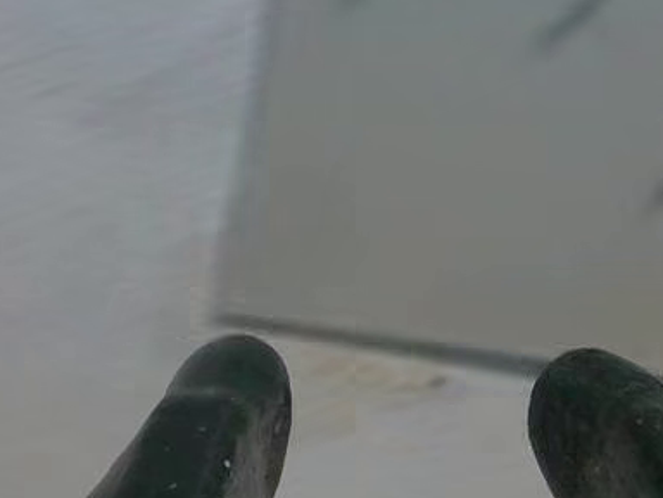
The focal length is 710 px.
camera range to the spot at pixel (368, 73):
8.4 in
measured distance the spot at pixel (304, 82) to the spot at pixel (368, 73):
0.7 in
Euclidean the spot at pixel (658, 427)–the spot at pixel (170, 104):
6.9 in
the spot at pixel (658, 427) depth estimate:
2.8 in
the spot at pixel (304, 82) depth:
8.4 in
camera-to-spot at pixel (636, 232) distance:
9.5 in
